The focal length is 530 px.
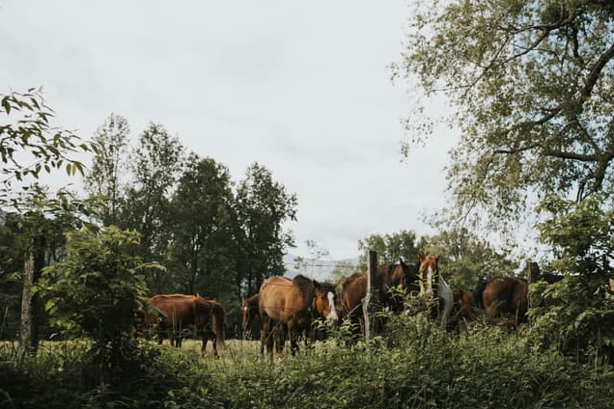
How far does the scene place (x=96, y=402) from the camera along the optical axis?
453 cm

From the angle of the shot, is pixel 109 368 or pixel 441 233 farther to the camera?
pixel 441 233

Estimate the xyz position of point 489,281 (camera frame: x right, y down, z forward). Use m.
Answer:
(5.01, 2.11, 14.46)

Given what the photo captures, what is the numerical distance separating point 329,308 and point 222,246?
105ft

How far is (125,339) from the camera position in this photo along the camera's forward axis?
5.28 m

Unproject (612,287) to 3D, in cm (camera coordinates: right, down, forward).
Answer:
(549, 150, 948)

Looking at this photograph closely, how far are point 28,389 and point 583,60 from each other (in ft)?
62.6

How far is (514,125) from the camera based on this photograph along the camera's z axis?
17.5 metres

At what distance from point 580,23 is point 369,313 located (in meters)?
15.1

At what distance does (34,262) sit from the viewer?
5718 millimetres

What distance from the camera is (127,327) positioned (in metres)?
5.14

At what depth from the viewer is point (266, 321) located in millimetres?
12692

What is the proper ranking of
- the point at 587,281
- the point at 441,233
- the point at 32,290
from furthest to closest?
the point at 441,233, the point at 587,281, the point at 32,290

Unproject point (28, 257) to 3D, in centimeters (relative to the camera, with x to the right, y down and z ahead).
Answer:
(-260, 49, 491)

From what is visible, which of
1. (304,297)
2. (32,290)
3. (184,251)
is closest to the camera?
(32,290)

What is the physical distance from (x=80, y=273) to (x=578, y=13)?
708 inches

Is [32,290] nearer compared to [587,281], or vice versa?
[32,290]

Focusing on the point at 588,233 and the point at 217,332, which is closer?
the point at 588,233

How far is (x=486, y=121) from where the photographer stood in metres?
17.9

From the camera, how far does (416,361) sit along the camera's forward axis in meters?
6.42

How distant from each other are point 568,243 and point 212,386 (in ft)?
20.5

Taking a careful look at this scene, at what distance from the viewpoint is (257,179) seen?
4722 cm

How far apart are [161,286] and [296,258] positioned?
19.8 meters
